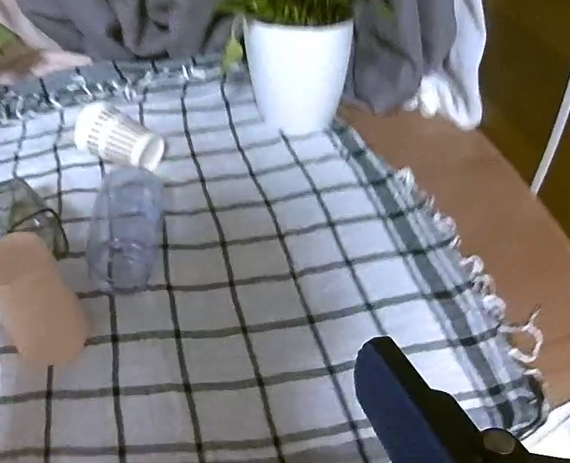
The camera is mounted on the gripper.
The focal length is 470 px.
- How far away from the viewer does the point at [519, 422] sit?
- 13.6 in
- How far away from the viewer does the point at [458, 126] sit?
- 25.8 in
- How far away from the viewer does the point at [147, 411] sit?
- 13.3 in
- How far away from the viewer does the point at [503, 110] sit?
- 23.1 in
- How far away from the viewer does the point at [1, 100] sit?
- 24.0 in
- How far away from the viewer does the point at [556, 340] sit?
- 16.0 in
